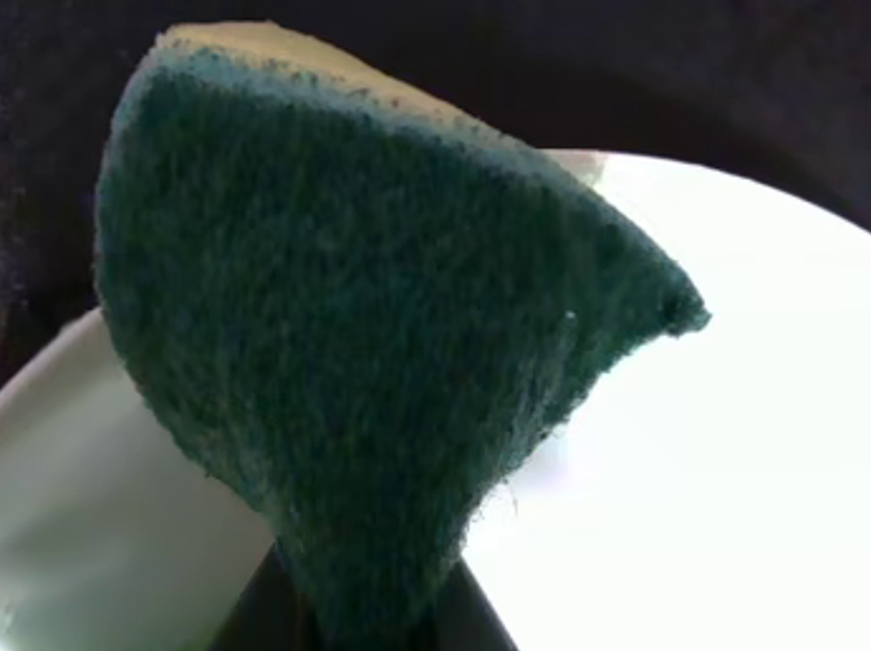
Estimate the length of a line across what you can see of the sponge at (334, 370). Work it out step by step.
Actual size ~ 4.7 cm
Edges: (96, 194), (493, 488)
Apparent size = sqrt((493 - 96)**2 + (488 - 194)**2) = 494 px
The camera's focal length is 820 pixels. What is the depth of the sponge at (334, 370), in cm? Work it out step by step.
Distance from the camera = focal length * actual size / apparent size = 820 * 4.7 / 494 = 7.8 cm
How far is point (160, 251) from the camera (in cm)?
7.6
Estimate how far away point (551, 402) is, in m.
0.08
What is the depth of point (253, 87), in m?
0.07
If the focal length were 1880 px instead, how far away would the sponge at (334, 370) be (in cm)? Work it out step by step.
Distance from the camera = focal length * actual size / apparent size = 1880 * 4.7 / 494 = 17.9 cm
